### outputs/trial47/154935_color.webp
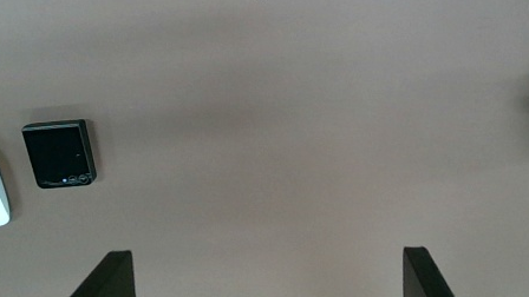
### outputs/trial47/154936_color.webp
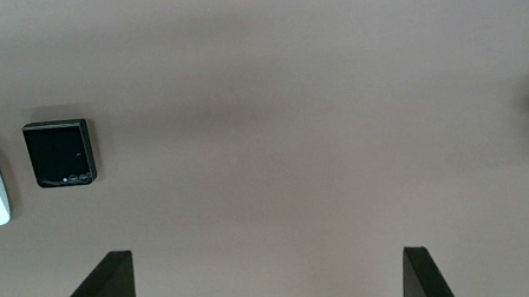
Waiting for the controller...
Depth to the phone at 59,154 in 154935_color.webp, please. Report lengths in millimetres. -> Approximately 551 mm.
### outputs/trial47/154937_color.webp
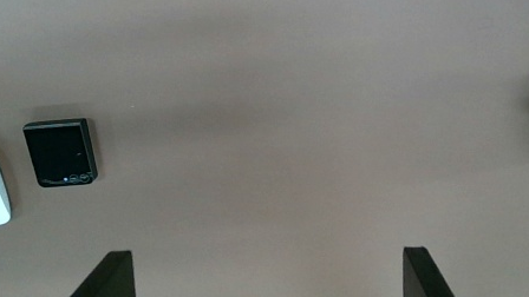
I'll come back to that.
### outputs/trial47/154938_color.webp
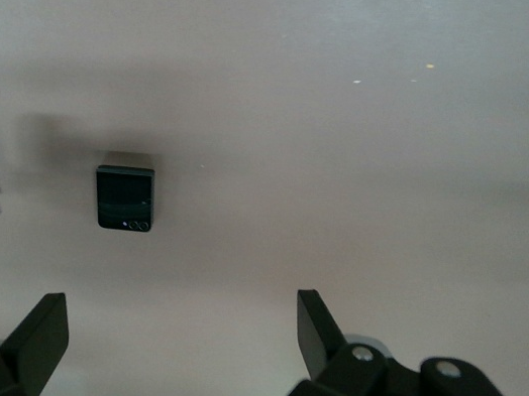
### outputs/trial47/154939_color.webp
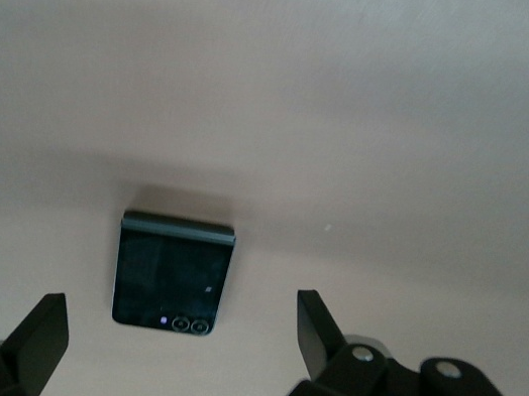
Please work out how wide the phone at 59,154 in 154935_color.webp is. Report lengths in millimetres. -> Approximately 76 mm.
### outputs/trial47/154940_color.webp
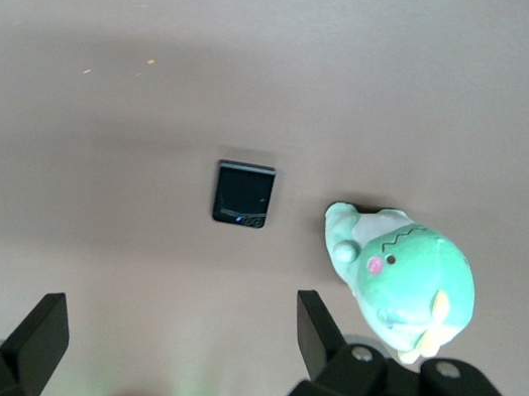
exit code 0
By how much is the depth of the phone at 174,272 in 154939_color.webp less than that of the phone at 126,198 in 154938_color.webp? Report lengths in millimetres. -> 244 mm.
